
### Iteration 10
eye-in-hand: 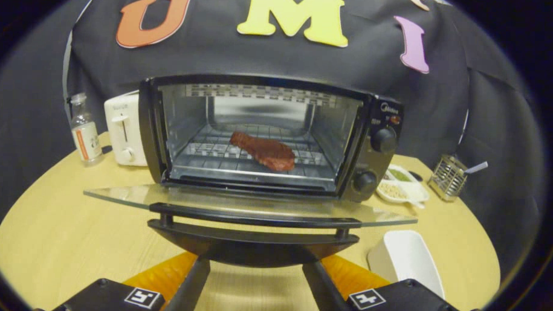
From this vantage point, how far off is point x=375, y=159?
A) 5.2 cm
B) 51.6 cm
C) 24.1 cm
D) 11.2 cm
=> C) 24.1 cm
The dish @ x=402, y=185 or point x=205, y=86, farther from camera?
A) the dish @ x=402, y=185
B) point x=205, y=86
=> A) the dish @ x=402, y=185
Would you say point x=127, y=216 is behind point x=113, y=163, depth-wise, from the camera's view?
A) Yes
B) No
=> B) No

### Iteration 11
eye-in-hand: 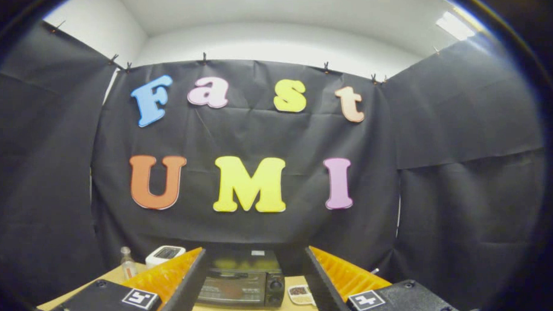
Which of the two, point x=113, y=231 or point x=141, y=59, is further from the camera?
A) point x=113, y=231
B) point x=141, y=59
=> B) point x=141, y=59
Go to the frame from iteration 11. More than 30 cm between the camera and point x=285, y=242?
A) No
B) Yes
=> B) Yes
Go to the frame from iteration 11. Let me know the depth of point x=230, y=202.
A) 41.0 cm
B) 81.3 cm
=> B) 81.3 cm
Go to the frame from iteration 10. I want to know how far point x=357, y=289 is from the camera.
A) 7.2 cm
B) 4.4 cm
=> A) 7.2 cm
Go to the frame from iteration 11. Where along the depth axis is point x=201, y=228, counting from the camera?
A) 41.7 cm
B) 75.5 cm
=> B) 75.5 cm
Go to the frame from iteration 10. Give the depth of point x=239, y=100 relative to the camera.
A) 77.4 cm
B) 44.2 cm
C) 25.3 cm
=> B) 44.2 cm
